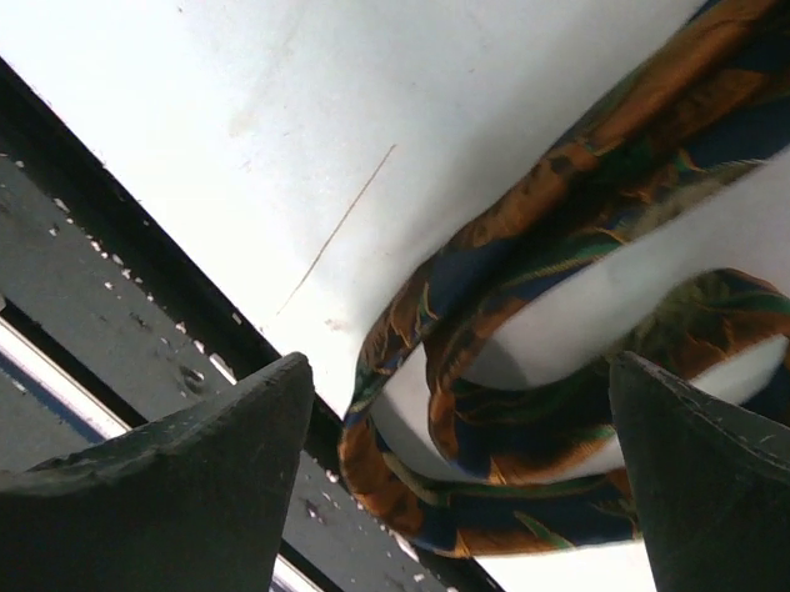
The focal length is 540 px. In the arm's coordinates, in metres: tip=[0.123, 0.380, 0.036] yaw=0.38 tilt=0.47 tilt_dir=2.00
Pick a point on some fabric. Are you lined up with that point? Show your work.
Fabric: at (766, 63)
Spot straight below the gripper: (458, 365)
Error right in the picture ≈ 0.067 m
Error up in the picture ≈ 0.077 m
Picture right, in the arm's axes = (cos(yaw), sin(yaw)) = (cos(0.38), sin(0.38)) = (0.929, 0.371)
Picture up, in the arm's axes = (-sin(yaw), cos(yaw)) = (-0.371, 0.929)
Move = error right × picture right + error up × picture up = 0.067 × (0.929, 0.371) + 0.077 × (-0.371, 0.929) = (0.034, 0.096) m
Target = tip + move = (0.123, 0.380) + (0.034, 0.096) = (0.157, 0.476) m
Length of the move = √(0.034² + 0.096²) = 0.102 m
Lined up (within 0.02 m)? 0.102 ≥ 0.02, so no
